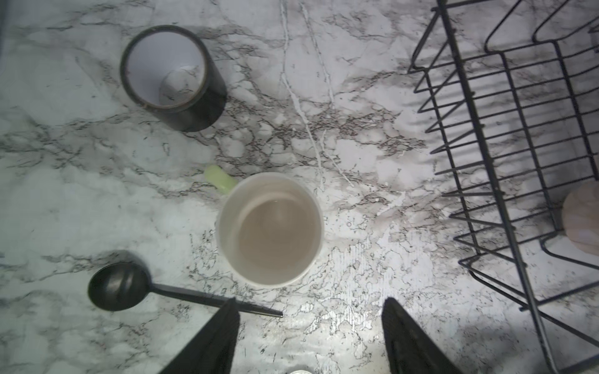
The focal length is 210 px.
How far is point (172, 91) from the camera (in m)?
0.267
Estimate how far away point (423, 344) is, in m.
0.061
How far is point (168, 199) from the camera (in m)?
0.257
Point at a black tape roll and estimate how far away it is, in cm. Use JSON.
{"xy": [165, 55], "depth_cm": 24.6}
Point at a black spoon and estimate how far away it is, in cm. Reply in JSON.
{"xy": [121, 285], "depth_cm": 22.4}
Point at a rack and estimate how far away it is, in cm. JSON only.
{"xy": [510, 104], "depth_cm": 29.8}
